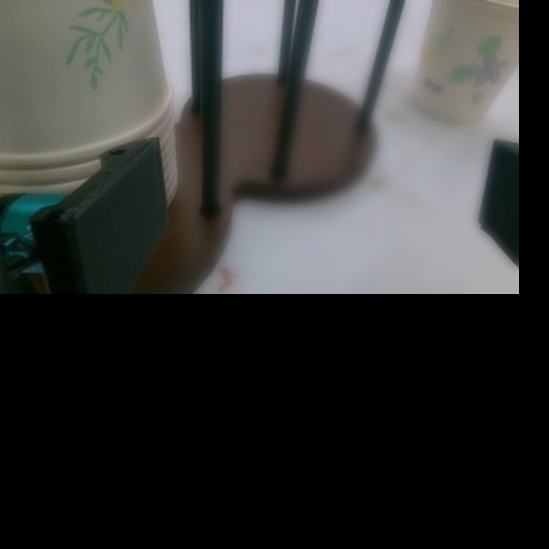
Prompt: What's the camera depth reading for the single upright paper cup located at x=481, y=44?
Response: 210 mm

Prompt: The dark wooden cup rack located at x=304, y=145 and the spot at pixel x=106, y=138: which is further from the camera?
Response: the dark wooden cup rack located at x=304, y=145

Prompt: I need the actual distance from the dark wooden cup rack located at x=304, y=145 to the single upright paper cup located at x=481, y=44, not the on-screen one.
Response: 123 mm

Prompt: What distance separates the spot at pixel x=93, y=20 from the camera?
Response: 97 mm

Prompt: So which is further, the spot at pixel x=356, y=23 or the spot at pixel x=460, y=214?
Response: the spot at pixel x=356, y=23

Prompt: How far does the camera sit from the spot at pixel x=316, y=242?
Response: 157 mm

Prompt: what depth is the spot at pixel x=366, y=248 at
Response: 156 mm

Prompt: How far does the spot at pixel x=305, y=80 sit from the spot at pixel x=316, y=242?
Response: 127 mm

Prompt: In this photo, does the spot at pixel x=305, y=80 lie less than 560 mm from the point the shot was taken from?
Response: yes

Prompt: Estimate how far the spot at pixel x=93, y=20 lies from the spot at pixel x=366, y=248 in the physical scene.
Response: 128 mm

